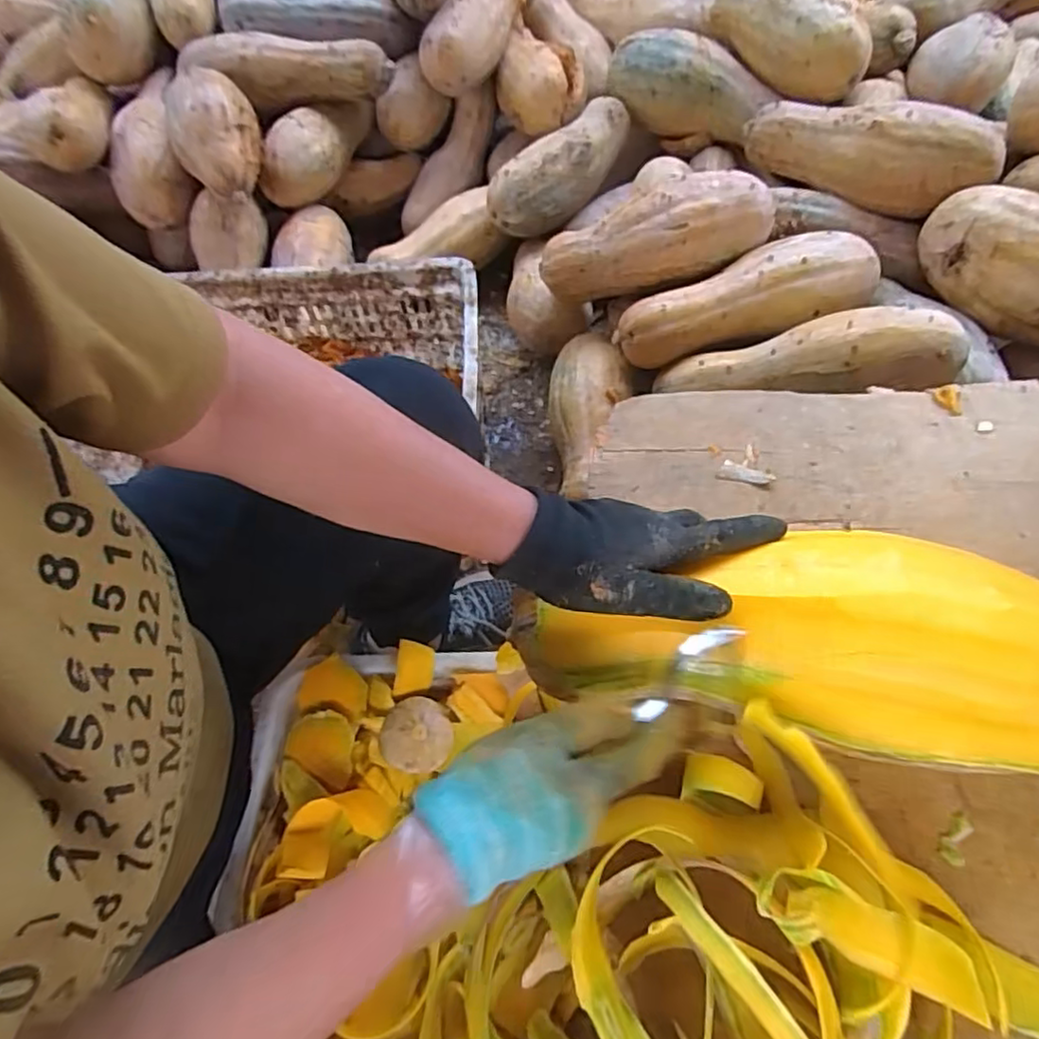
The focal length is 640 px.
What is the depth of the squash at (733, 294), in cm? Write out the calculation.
Endpoints: (614, 341), (876, 252)
Actual span ≈ 36.4 cm
Apparent span = √((876 − 614)² + (341 − 252)²) = 277 px
Distance = focal length × actual span ÷ apparent span = 640 × 36.4 ÷ 277 = 84.1 cm
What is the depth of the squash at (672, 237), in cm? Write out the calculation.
Endpoints: (541, 277), (773, 199)
Actual span ≈ 32.9 cm
Apparent span = √((773 − 541)² + (277 − 199)²) = 245 px
Distance = focal length × actual span ÷ apparent span = 640 × 32.9 ÷ 245 = 85.9 cm
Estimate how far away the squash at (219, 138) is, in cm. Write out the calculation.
Endpoints: (213, 70), (213, 192)
Actual span ≈ 17.9 cm
Apparent span = 192 − 70 = 122 px
Distance = focal length × actual span ÷ apparent span = 640 × 17.9 ÷ 122 = 93.9 cm
